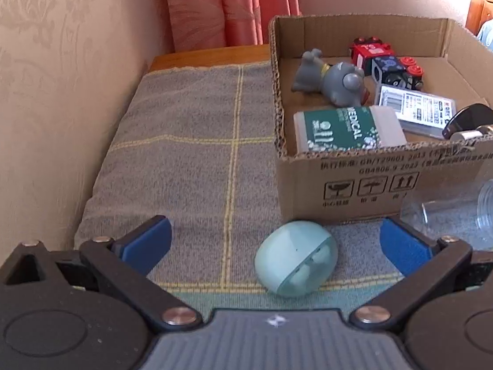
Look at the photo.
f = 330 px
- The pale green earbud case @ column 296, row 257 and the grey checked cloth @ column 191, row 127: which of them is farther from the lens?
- The grey checked cloth
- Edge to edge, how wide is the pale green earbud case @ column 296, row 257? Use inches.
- About 2.3 in
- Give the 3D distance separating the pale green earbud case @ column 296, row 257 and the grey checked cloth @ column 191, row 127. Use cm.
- About 18.7 cm
